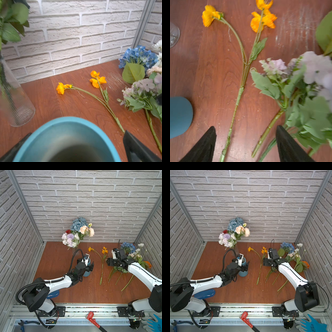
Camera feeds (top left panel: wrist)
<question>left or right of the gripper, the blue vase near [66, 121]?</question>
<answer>I'd say left.</answer>
